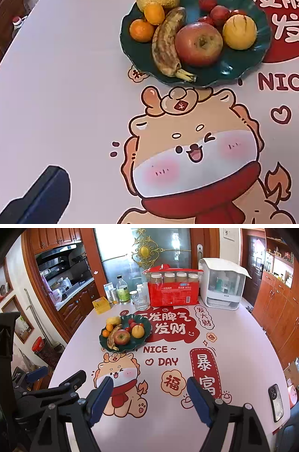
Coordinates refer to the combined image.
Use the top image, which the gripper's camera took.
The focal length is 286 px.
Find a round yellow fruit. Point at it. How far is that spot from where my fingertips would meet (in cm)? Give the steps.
Where the fingertips would meet: pixel (185, 163), depth ≈ 13.1 cm
Round yellow fruit: pixel (240, 32), depth ≈ 40.6 cm
Forward = object depth − fingertip depth = 40.6 − 13.1 = 27.5 cm
Right of the fingertips ≈ 7.9 cm
Down from the fingertips ≈ -11.7 cm
Distance = √(forward² + right² + down²) = √(27.5² + 7.9² + (-11.7)²) = 30.9 cm
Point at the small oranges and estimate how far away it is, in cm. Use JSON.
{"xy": [141, 30], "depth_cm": 43.4}
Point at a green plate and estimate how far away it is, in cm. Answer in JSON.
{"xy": [137, 57], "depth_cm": 41.6}
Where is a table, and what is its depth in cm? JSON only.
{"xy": [49, 108], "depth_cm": 39.7}
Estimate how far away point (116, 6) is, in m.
0.53
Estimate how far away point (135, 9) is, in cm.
48.6
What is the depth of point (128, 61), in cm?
44.5
